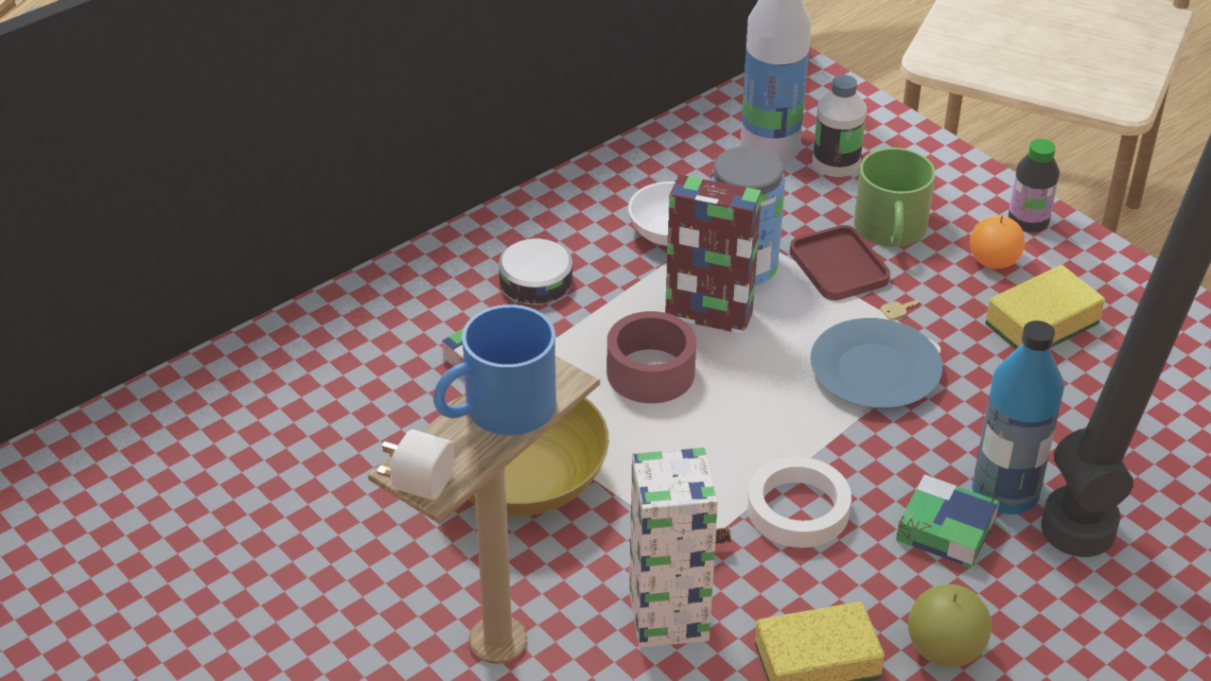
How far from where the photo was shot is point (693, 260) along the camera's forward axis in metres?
2.142

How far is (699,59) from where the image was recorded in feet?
8.514

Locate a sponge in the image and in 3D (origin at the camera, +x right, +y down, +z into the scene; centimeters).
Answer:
(1046, 304), at (49.6, -4.1, 217.5)

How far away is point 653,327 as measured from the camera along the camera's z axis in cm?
215.0

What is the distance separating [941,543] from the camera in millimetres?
1934

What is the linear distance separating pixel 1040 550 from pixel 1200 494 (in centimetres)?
19.5

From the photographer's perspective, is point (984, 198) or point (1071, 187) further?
point (1071, 187)

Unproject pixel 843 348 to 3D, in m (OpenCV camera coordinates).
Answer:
(0.266, 0.009, 2.166)

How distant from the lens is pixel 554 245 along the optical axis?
2254 millimetres

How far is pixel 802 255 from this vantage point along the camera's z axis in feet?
7.514

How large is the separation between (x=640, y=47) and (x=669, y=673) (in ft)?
3.154

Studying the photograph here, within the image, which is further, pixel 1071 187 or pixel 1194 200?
pixel 1071 187

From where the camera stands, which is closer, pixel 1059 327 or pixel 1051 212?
pixel 1059 327

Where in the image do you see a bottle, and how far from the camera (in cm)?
(1035, 187), 228.5 cm

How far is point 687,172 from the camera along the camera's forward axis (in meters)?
2.415

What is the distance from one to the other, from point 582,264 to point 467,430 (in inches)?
25.55

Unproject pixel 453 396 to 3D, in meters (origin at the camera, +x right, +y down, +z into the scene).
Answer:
(-0.166, 0.062, 2.116)

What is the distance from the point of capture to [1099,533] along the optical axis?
1927 mm

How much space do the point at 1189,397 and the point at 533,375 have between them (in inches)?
33.90
